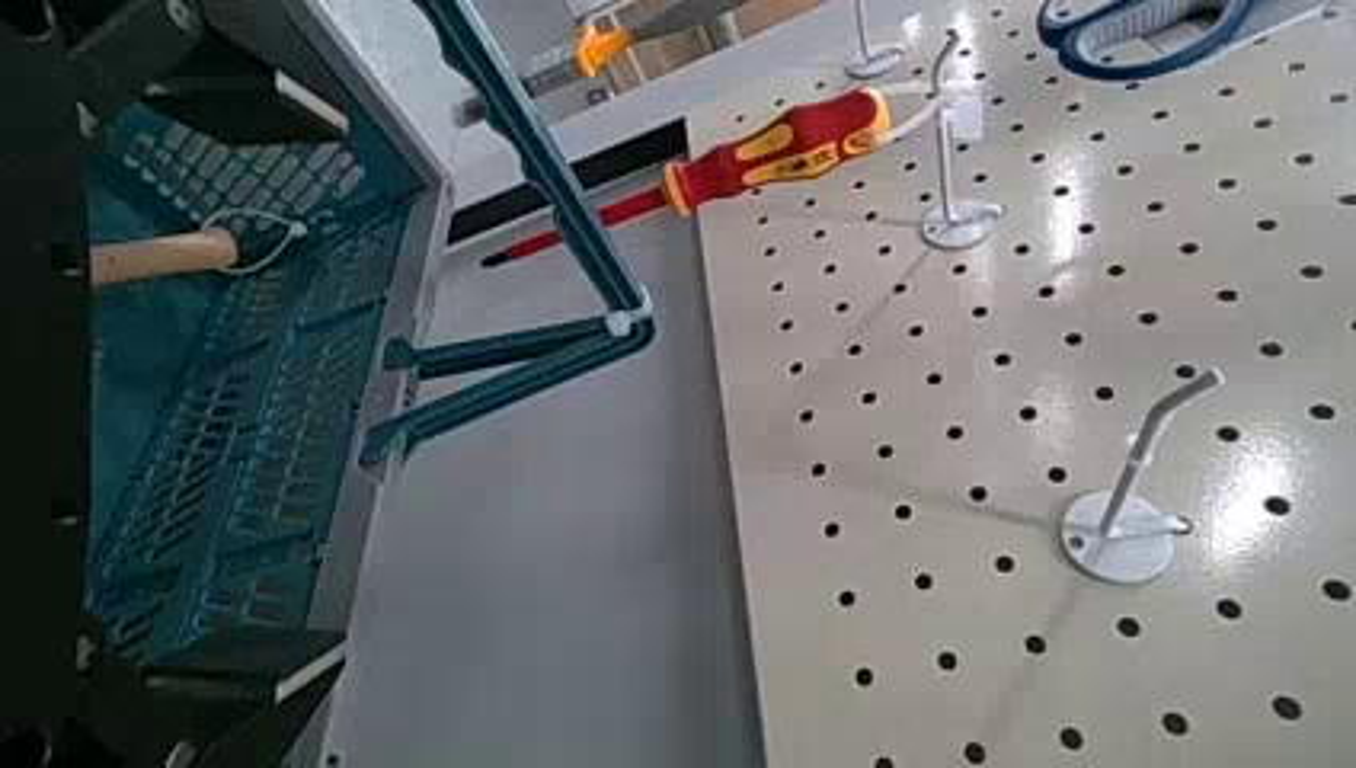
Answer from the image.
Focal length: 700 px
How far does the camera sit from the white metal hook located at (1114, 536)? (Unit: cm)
23.6
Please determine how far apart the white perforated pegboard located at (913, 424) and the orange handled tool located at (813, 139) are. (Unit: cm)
12.7
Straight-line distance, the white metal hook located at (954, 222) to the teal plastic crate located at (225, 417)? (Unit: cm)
36.2
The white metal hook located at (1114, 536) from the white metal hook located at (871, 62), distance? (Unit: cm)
34.7
